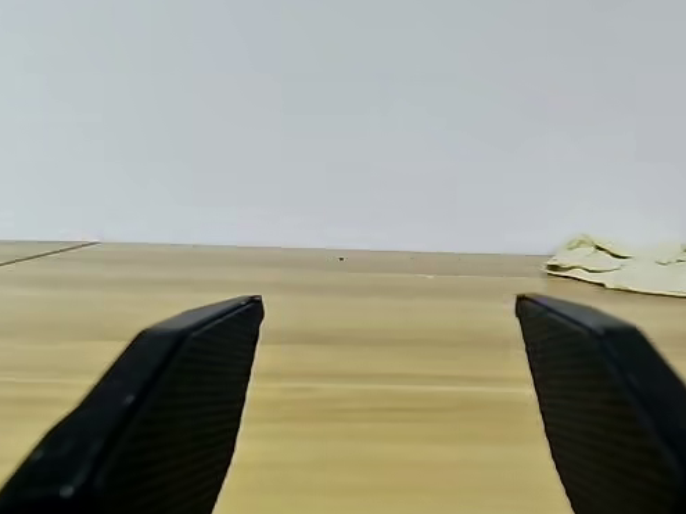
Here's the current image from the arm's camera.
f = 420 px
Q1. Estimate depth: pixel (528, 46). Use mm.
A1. 498 mm.

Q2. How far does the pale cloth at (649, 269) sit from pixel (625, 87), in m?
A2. 0.23 m.

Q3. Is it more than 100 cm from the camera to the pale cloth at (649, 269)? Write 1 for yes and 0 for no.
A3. 0

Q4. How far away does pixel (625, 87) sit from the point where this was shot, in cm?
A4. 50 cm.

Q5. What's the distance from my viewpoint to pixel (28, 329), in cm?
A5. 36 cm.

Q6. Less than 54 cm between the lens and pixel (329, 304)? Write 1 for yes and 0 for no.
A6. 1

